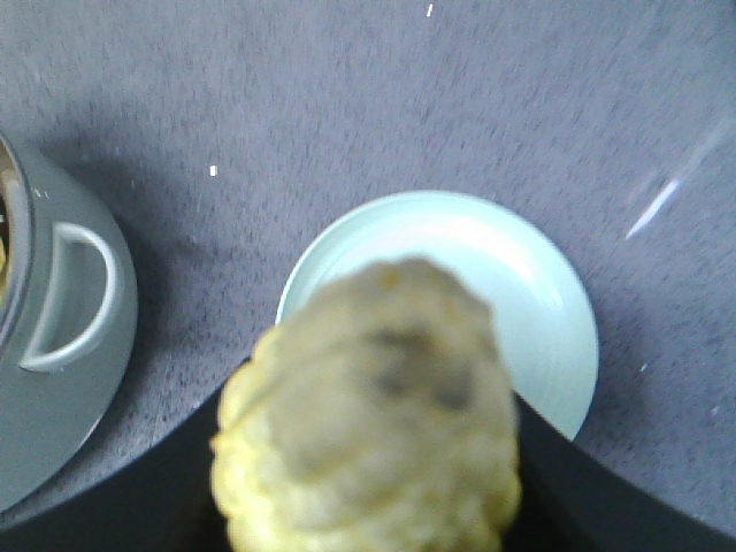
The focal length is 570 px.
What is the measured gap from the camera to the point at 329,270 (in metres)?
0.386

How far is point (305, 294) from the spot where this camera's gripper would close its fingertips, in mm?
259

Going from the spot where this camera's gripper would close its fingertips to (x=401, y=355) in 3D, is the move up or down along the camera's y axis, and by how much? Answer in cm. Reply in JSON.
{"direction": "up", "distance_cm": 1.8}

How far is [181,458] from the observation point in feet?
0.258

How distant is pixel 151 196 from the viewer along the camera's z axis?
1.421ft

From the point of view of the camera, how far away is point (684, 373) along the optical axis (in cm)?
37.2

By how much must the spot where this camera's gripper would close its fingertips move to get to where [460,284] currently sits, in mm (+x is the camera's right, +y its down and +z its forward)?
(14, -26, -34)

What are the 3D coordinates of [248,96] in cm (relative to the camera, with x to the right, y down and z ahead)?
(-9.7, -13.1, 46.1)

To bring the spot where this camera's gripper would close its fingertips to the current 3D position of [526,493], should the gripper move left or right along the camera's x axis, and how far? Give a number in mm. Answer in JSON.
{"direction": "right", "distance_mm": 21}

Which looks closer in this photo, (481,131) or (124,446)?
(124,446)

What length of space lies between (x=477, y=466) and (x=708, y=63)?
0.472 metres

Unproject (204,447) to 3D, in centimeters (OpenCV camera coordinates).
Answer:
(-2.4, 2.7, 8.2)

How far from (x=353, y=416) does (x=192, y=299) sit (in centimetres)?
35.4

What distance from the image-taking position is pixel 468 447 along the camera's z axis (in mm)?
102

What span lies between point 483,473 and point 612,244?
34.3 cm

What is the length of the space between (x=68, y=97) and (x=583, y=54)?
419 millimetres

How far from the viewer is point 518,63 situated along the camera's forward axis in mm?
461

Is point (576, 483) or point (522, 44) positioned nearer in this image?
point (576, 483)

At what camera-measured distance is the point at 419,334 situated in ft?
0.246

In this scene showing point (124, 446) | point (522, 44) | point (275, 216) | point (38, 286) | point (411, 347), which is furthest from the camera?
point (522, 44)

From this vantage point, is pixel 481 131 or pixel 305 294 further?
pixel 481 131

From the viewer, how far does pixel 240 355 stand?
15.22 inches

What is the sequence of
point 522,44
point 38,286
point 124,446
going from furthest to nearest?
point 522,44, point 124,446, point 38,286

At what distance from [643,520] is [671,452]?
34.1 cm

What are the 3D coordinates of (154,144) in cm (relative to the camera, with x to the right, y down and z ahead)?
(-16.8, -9.0, 45.0)

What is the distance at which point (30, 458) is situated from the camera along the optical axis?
0.993 feet

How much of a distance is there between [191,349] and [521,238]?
23.4 cm
